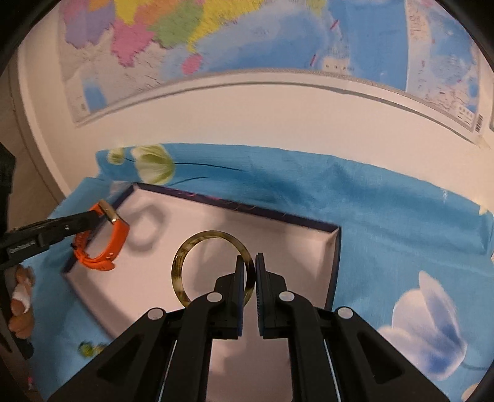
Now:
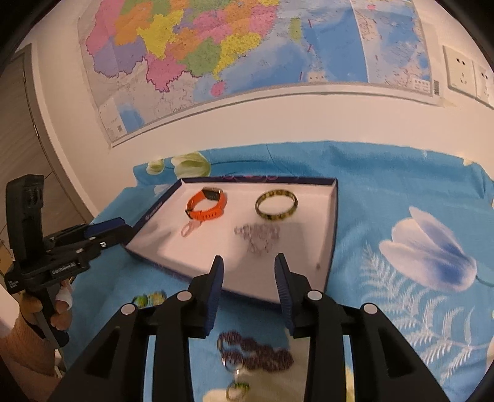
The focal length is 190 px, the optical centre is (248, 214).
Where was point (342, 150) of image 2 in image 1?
[349, 173]
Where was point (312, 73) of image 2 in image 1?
[330, 59]
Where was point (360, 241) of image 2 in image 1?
hidden
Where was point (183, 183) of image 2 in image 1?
[136, 189]
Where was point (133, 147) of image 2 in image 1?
[96, 129]
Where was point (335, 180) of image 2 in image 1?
[338, 228]
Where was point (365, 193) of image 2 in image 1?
[371, 245]
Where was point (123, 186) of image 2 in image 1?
[89, 169]
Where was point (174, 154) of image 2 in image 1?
[136, 144]
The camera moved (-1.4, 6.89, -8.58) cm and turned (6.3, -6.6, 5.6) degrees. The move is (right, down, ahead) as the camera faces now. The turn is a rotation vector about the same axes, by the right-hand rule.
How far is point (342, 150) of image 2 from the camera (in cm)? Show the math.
Same point in image 1: (349, 173)
Lens distortion: too large to triangulate
Estimated depth ≈ 29.4 cm
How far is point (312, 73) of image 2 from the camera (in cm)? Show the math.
Same point in image 1: (330, 59)
Lens distortion: too large to triangulate
Estimated depth ≈ 23.7 cm
